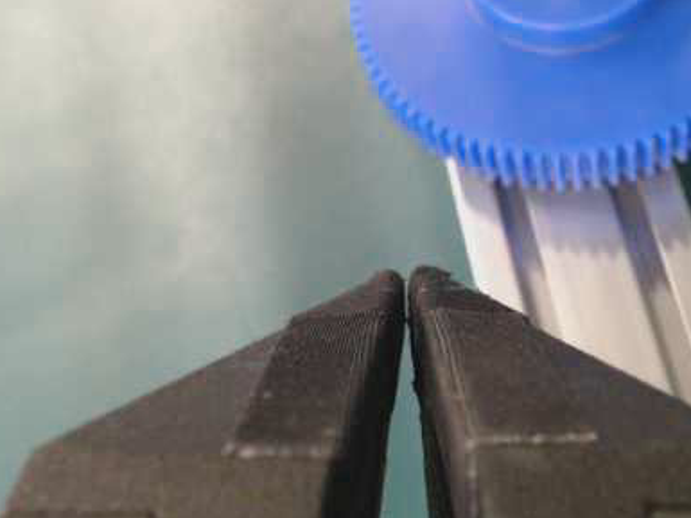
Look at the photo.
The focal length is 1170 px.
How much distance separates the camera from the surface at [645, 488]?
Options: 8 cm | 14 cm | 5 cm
8 cm

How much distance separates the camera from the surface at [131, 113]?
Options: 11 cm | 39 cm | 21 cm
39 cm

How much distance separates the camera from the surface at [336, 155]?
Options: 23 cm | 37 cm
37 cm

